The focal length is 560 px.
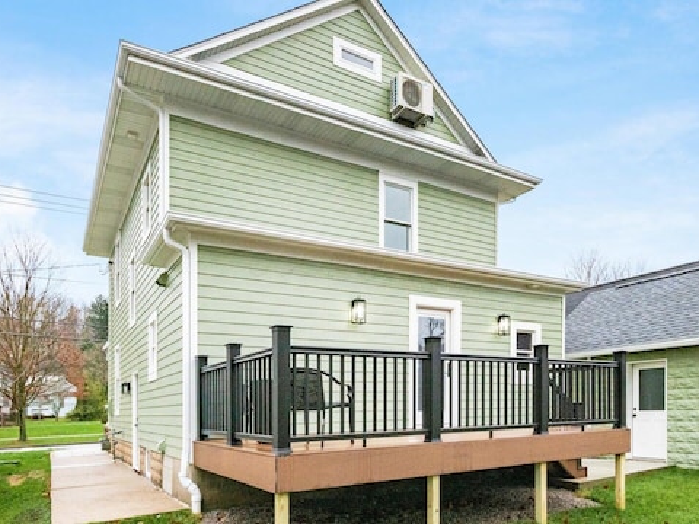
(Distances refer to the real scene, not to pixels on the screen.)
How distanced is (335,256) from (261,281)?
42.7 inches

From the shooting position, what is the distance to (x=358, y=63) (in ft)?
31.6

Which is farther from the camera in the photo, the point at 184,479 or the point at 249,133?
the point at 249,133

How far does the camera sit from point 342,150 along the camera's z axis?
8.96 meters

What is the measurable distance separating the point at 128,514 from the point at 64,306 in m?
22.6

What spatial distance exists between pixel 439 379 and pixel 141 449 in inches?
237

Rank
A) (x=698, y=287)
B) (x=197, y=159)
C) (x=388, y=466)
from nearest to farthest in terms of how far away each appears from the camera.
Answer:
(x=388, y=466)
(x=197, y=159)
(x=698, y=287)

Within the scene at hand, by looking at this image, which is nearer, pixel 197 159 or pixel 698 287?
pixel 197 159

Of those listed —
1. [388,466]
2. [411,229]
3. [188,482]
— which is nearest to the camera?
[388,466]

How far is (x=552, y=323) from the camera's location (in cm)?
973

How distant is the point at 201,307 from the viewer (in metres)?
6.32

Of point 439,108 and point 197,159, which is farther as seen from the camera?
point 439,108

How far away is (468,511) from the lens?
6578mm

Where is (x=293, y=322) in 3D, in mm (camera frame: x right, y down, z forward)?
(-700, 750, 7000)

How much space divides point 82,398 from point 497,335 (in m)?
31.5

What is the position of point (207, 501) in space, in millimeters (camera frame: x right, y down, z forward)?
(-1537, 2589, 6067)

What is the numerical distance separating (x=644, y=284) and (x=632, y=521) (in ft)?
30.4

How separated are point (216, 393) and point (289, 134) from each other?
13.7 feet

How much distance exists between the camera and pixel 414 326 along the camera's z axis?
8.03m

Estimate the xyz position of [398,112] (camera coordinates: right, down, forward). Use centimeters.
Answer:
(83, -255, 963)

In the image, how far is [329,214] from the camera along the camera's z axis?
343 inches

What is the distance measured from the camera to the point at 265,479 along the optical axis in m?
4.43

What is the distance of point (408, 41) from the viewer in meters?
10.0
